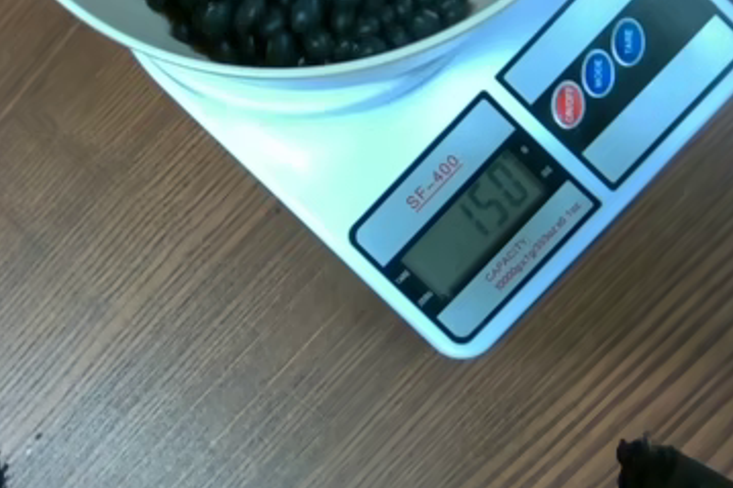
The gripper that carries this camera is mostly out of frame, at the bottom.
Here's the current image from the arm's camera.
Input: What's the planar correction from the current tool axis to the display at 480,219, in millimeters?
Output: Right 52 mm, down 20 mm.
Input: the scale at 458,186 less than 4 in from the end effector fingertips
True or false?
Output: False.
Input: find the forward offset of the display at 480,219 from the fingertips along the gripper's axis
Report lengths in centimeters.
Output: 13 cm.
